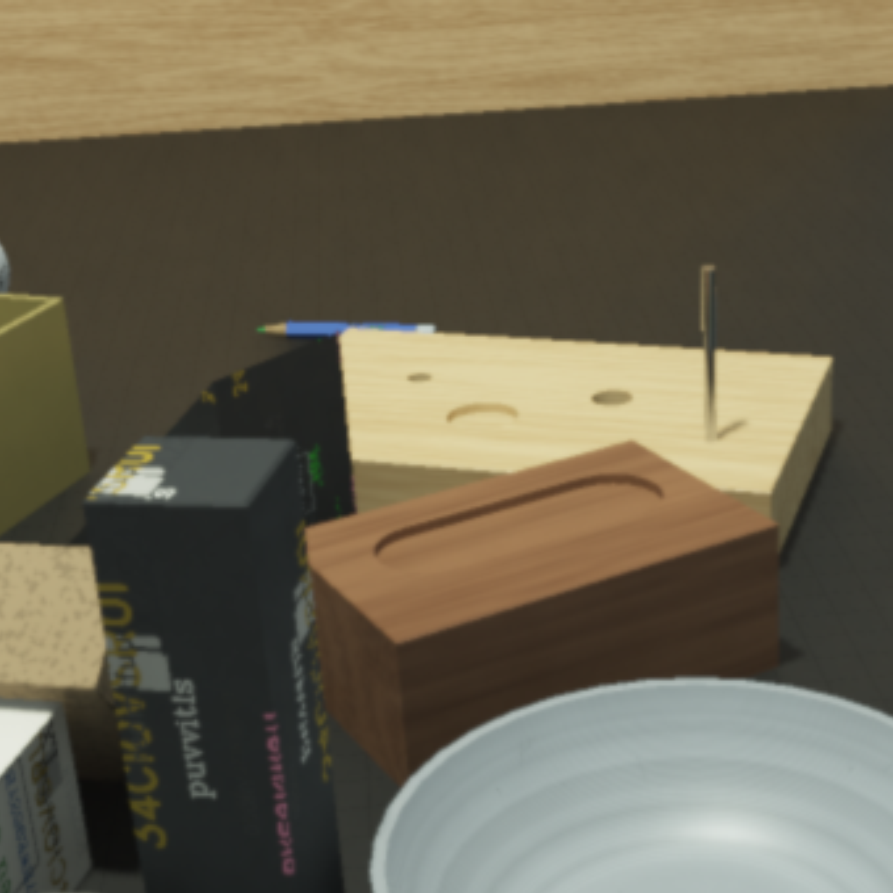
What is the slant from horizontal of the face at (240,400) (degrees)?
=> 90
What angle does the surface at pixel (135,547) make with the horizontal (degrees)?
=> 90
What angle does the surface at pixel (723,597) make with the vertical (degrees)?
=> 0
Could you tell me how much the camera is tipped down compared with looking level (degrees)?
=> 23
